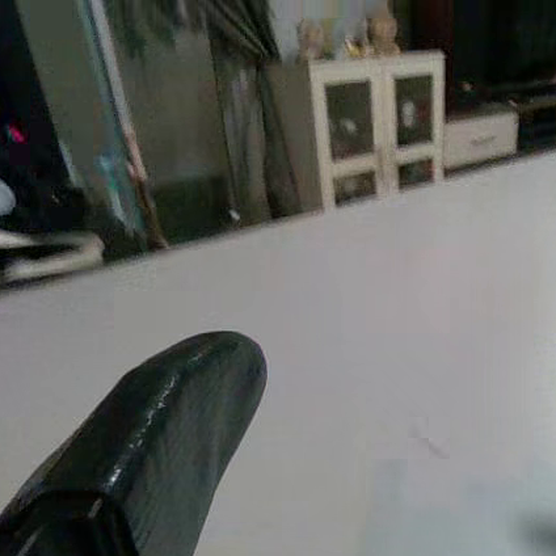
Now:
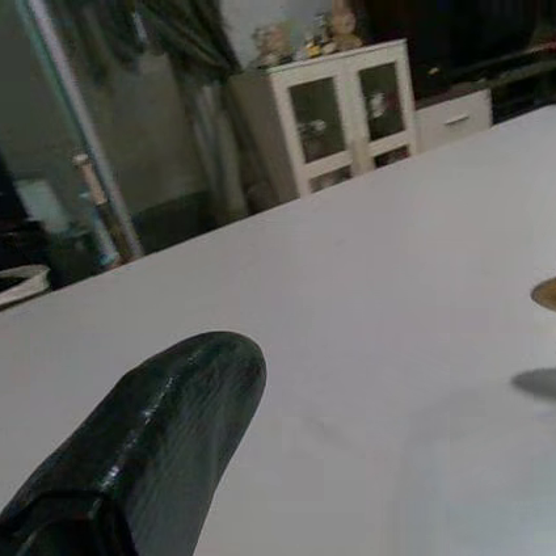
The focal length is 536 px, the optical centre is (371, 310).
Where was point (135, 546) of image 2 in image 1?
on the gripper
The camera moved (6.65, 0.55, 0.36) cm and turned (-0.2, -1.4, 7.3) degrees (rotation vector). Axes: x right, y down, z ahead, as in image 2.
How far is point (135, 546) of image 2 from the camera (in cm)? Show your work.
Match in image 1: it moves with the camera, so can't triangulate
Estimated depth ≈ 6.1 cm
